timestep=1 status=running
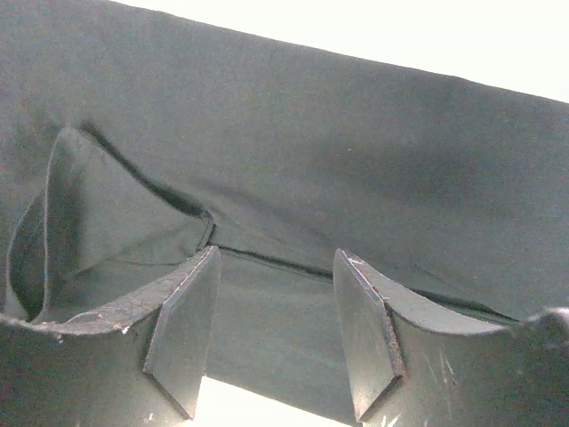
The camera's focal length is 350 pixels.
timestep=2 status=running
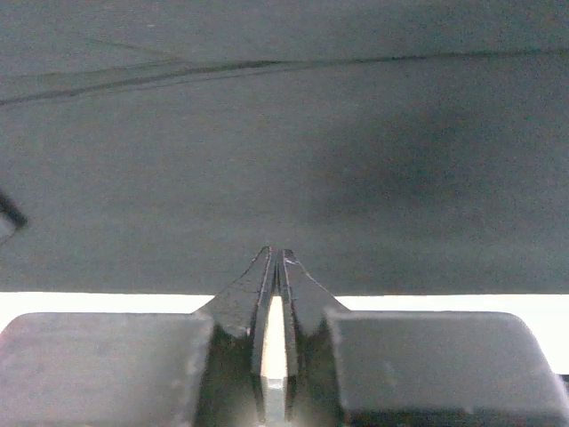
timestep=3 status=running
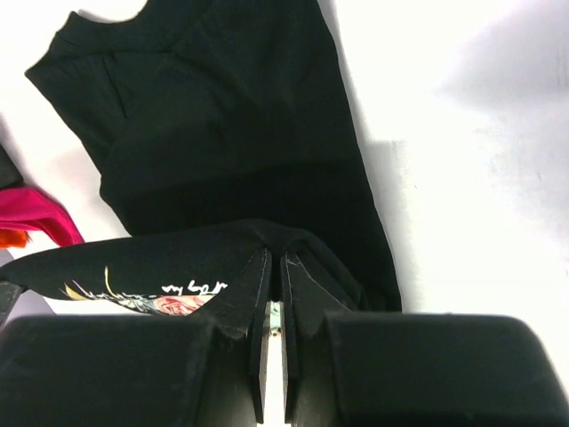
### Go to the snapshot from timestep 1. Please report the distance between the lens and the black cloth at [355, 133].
19.6 centimetres.

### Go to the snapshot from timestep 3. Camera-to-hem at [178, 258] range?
17.4 centimetres.

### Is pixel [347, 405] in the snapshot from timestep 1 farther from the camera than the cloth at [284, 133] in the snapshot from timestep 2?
Yes.

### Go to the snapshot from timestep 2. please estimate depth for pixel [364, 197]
18.7 centimetres.

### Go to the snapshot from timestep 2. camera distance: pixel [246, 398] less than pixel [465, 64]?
Yes.

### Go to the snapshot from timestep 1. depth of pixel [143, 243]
26.3 centimetres.

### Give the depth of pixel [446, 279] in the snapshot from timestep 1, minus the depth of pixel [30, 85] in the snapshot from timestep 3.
-10.7 centimetres.

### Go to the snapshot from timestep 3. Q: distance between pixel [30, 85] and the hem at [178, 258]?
27.2 centimetres.

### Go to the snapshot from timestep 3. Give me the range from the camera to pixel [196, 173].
26.5 centimetres.

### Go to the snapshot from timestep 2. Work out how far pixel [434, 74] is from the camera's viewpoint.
15.6 centimetres.

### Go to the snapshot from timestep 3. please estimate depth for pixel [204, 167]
25.9 centimetres.

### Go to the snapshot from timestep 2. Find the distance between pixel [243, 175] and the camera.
19.1 centimetres.

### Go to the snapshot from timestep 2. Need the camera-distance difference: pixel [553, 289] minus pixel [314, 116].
2.6 centimetres.

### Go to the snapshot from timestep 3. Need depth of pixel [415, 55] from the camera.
16.6 centimetres.

